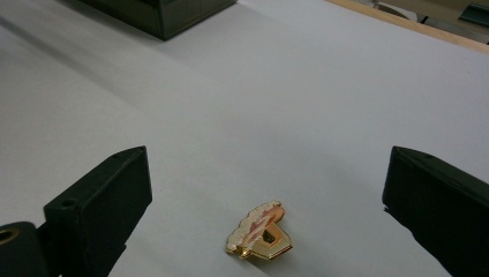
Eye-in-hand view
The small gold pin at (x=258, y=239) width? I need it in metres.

0.03m

